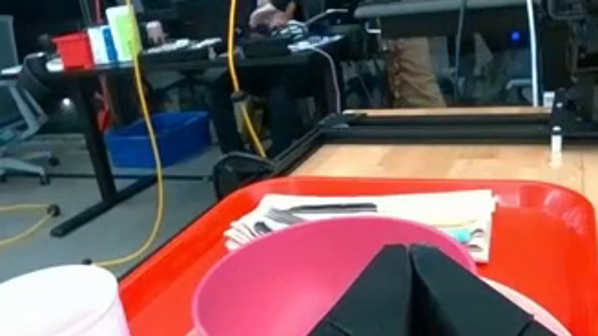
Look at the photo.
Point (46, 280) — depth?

34.0 cm

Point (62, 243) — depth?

273.5 cm

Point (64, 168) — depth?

378.7 cm

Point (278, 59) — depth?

206.1 cm

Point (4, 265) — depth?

261.9 cm

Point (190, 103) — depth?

361.0 cm

